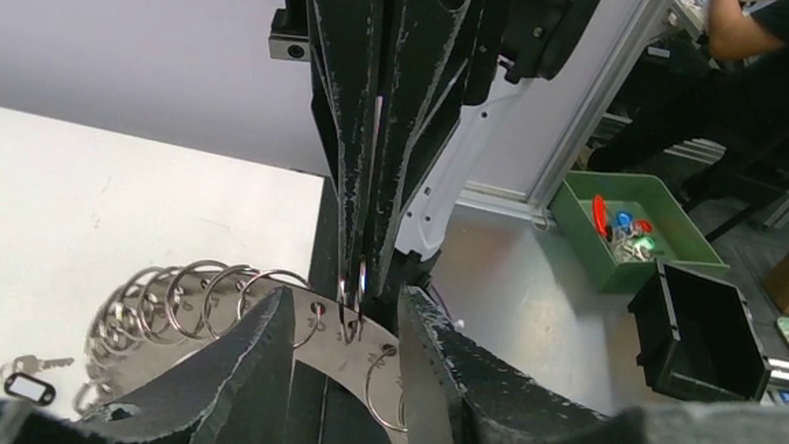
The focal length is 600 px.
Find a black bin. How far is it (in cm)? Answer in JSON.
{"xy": [700, 351], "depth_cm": 77.2}
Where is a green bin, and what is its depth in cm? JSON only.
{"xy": [636, 193], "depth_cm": 98.3}
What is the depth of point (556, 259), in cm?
85.2
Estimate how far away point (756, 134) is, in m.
1.628
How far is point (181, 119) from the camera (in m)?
0.875
